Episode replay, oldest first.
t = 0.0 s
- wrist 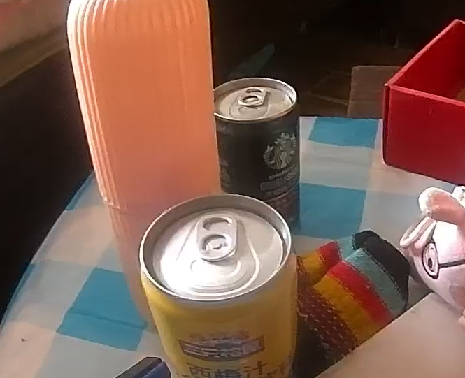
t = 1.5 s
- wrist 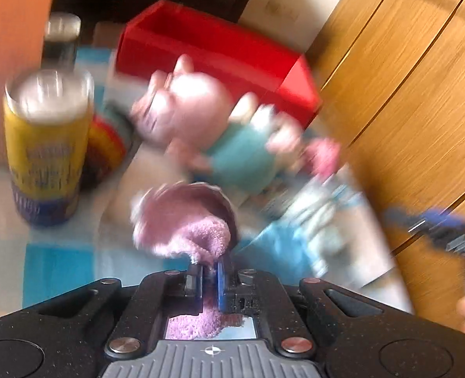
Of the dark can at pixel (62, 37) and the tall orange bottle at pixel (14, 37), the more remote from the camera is the dark can.
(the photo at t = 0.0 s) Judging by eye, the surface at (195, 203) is 19.3 centimetres from the camera.
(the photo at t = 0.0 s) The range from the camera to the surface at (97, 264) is 32.9 centimetres.
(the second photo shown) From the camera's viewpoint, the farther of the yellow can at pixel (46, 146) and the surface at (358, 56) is the surface at (358, 56).
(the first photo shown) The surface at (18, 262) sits 52.0 centimetres from the camera.
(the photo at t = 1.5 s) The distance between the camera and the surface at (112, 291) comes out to 8.1 centimetres.
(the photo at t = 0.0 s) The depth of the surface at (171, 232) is 18.4 centimetres.
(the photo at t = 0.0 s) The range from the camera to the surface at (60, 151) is 55.2 centimetres.
